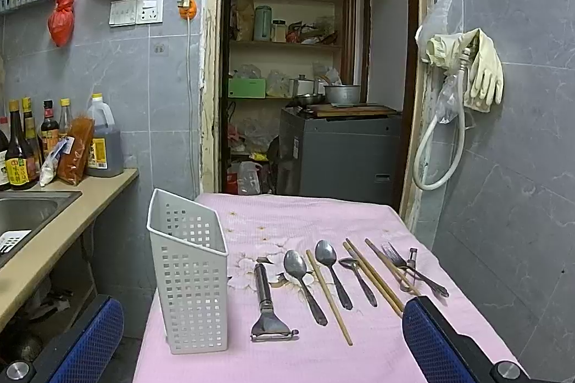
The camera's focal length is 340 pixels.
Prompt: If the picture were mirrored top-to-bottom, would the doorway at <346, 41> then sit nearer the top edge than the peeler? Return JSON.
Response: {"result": "no"}

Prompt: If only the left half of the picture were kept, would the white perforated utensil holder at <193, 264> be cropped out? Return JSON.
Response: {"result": "no"}

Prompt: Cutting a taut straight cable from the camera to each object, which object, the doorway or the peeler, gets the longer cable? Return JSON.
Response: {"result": "the doorway"}

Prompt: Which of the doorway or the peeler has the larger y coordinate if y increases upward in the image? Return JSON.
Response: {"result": "the doorway"}

